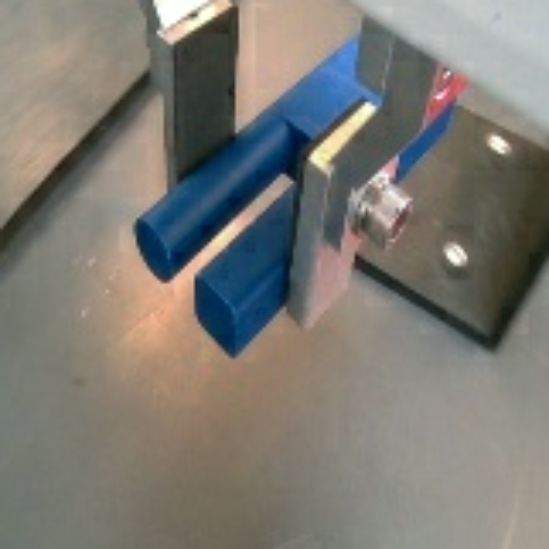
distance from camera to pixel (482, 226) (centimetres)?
29.0

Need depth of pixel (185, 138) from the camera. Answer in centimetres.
14.1

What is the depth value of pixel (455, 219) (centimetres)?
29.0

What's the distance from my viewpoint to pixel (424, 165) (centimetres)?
30.9

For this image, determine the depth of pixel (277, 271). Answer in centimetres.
13.7

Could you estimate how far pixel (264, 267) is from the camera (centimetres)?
13.6

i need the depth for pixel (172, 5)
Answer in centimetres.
13.0

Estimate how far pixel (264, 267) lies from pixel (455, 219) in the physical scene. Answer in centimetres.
18.3

